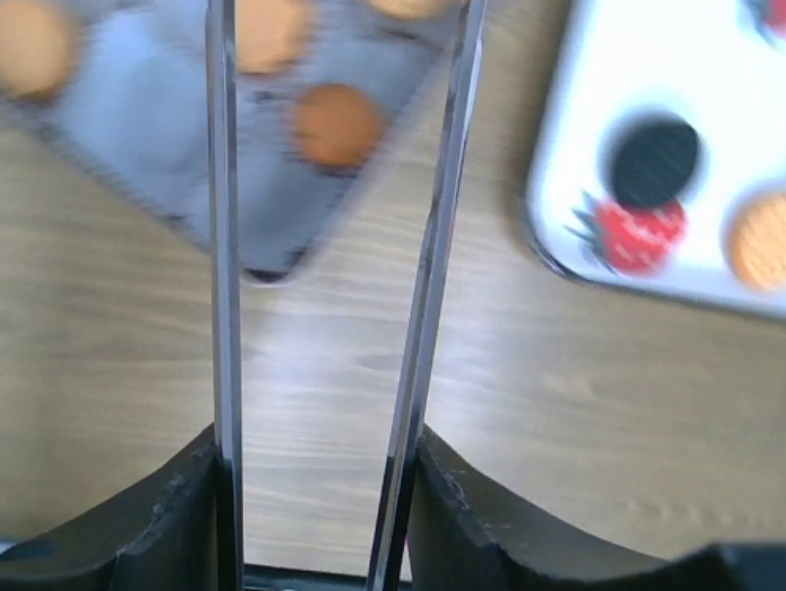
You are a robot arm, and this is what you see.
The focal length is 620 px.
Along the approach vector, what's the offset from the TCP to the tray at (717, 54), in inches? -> 8.7 inches.
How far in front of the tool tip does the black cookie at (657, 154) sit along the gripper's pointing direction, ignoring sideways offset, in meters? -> 0.184 meters.
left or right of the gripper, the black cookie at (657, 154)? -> Right.
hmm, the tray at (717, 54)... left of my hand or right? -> Right.
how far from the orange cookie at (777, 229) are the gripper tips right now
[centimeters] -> 30.0 centimeters.
